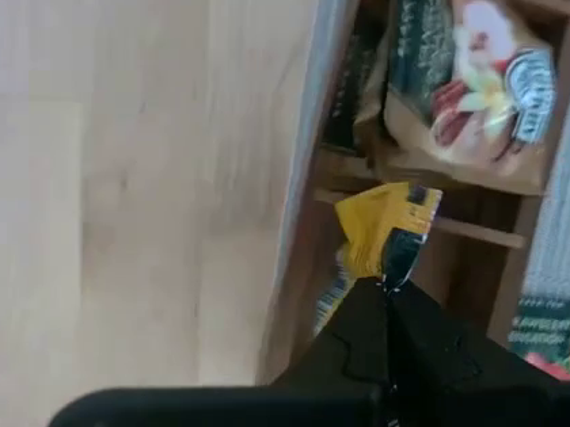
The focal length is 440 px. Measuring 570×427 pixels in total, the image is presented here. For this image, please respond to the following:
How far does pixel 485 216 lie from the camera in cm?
13.9

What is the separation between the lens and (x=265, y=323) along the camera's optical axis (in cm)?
18.9

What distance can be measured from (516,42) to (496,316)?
8.6 centimetres

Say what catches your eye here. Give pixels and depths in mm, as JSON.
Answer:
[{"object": "yellow packet", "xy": [383, 227], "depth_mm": 106}]

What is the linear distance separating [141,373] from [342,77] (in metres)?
0.146

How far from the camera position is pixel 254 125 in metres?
0.183

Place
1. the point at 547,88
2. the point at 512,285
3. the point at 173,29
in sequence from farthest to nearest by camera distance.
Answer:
1. the point at 173,29
2. the point at 512,285
3. the point at 547,88

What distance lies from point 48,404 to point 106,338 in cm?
3.7

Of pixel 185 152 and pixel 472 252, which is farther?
pixel 185 152

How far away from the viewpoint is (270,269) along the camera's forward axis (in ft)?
0.617

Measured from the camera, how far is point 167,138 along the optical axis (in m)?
0.183

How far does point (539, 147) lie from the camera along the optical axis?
4.70 inches

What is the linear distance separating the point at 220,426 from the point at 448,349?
1.64 inches

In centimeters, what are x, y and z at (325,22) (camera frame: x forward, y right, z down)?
(17.9, 1.7, -7.9)

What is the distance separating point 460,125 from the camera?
0.376 ft

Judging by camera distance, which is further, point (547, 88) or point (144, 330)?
point (144, 330)

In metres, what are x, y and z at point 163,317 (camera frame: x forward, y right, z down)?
(0.190, -0.050, 0.043)

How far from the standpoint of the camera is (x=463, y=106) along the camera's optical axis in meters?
0.114
